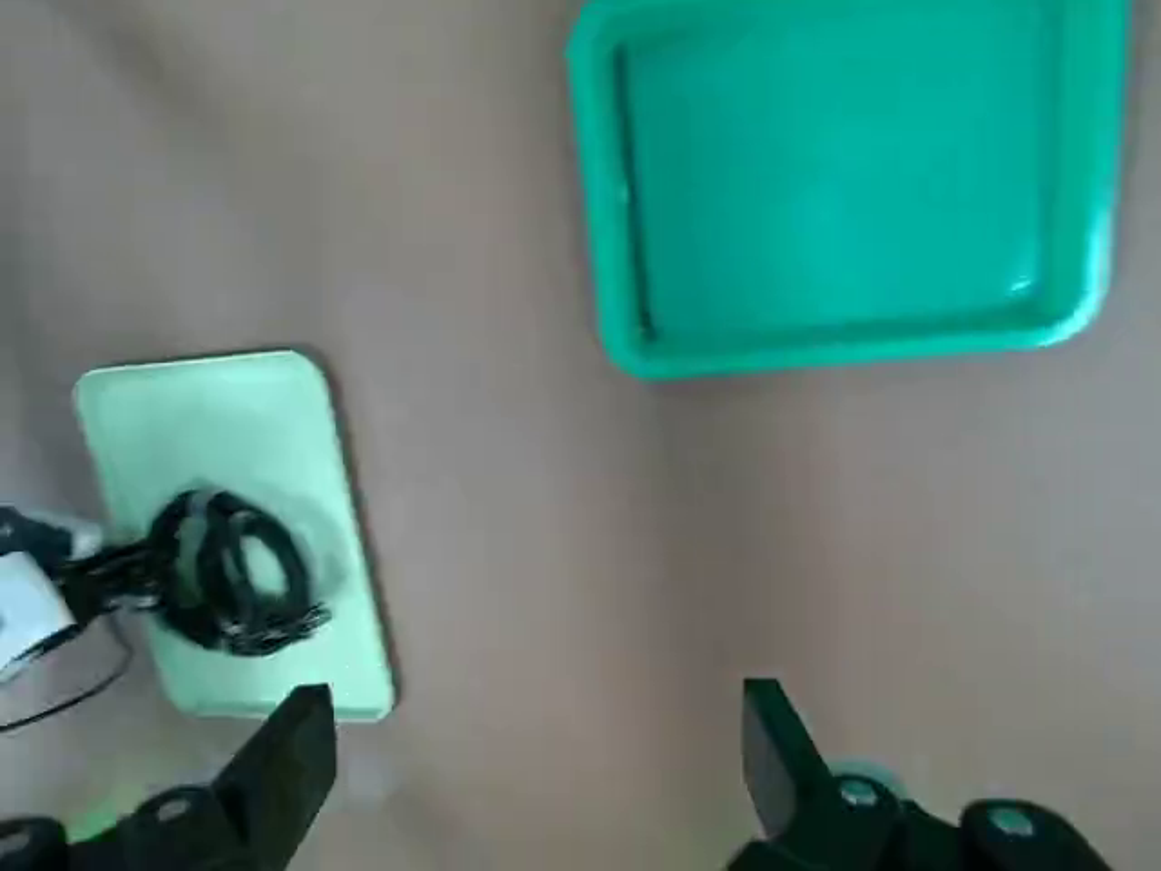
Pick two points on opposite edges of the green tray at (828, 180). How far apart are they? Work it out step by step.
Physical size ≈ 33.9 cm
Edges: (585, 188), (1114, 188)
Size in the image = 1114 - 585 = 529 px
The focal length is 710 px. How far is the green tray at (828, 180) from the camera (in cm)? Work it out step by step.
Depth = focal length × physical size / size in the image = 710 × 33.9 / 529 = 45.5 cm
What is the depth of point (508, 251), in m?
0.550
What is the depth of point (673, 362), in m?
0.524
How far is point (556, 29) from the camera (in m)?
0.495
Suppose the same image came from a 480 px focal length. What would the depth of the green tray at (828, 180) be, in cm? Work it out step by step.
Depth = focal length × physical size / size in the image = 480 × 33.9 / 529 = 30.8 cm
